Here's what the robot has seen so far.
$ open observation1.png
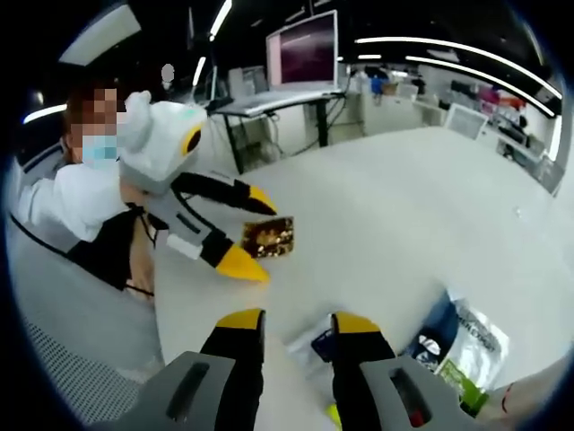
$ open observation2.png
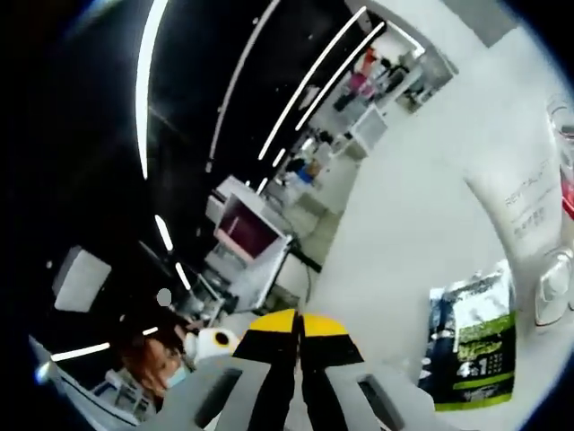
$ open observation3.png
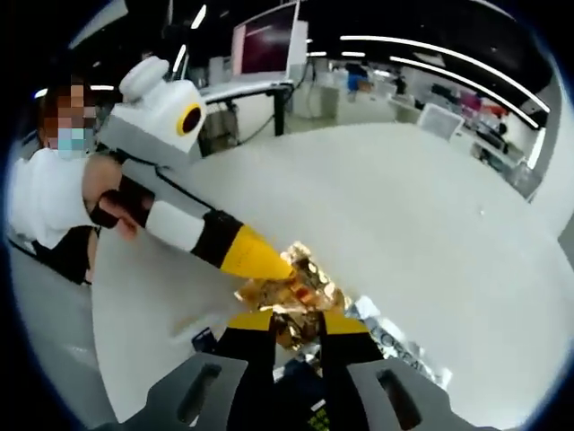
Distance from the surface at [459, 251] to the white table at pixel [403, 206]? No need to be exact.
I'd say 102 millimetres.
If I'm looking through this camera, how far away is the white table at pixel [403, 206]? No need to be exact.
Maybe 237 millimetres.
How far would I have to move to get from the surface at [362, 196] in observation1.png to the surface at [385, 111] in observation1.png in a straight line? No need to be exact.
Estimated: 2546 millimetres.
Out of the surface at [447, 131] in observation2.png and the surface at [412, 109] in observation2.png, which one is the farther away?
The surface at [412, 109] in observation2.png is further away.
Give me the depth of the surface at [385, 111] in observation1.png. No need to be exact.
Roughly 2042 millimetres.
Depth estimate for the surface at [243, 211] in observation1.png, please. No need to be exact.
About 267 millimetres from the camera.
